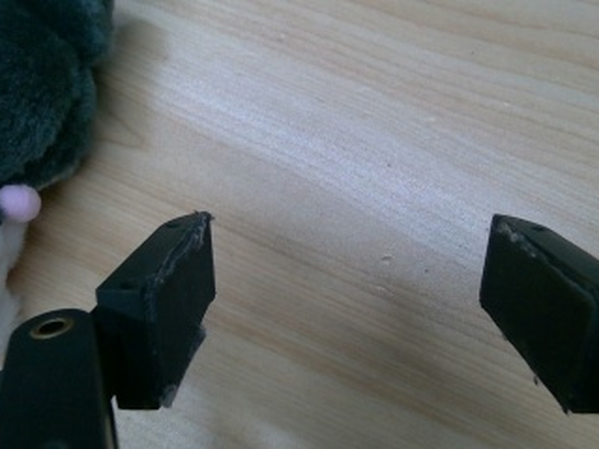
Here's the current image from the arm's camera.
Camera-to-spot at (463, 234) range (cm)? Round it. Use a full sentence.
Answer: The image puts the spot at (463, 234) at a depth of 13 centimetres.
Are the camera and the spot at (45, 131) more than 20 centimetres apart?
Answer: No.
What depth does the camera see the spot at (528, 148) at (cm)? Round it. Use a full sentence.
Answer: The image puts the spot at (528, 148) at a depth of 14 centimetres.
Distance of the spot at (298, 72) from the lens (cm)? Round it. Use a full sentence.
Answer: Relative to the camera, the spot at (298, 72) sits at a depth of 14 centimetres.
Work out how far the spot at (493, 350) is from the camera's viewpoint. Give it in cm. Round it. Use a full sentence.
Answer: From where the picture was taken, the spot at (493, 350) is about 12 centimetres away.
What's the range from the camera to the spot at (208, 49) (cm)? Round it. Use a full sentence.
Answer: Measured from the camera, the spot at (208, 49) is 14 centimetres away.
Say how far the spot at (208, 49) is from the spot at (298, 72). Give it in cm. Round it. Reply in plain English.
Answer: Straight-line distance, the spot at (208, 49) to the spot at (298, 72): 3 centimetres.
how far is it the spot at (375, 318) to the spot at (493, 350)
Give it in cm. Round it. Use a full sentence.
Answer: The Euclidean distance from the spot at (375, 318) to the spot at (493, 350) measures 4 centimetres.
